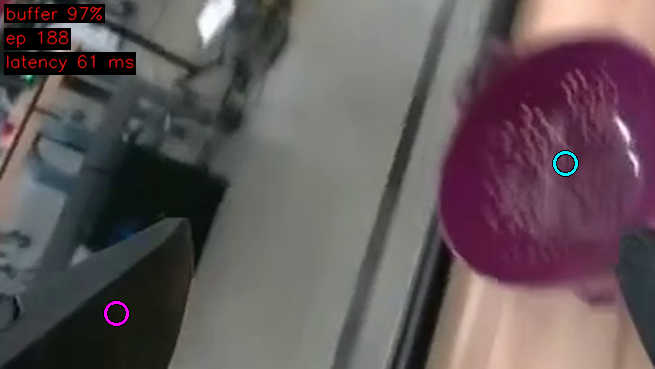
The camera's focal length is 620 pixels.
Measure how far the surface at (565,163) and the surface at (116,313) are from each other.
0.34 meters
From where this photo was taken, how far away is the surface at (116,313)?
0.08 meters
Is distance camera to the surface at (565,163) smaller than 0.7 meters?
Yes
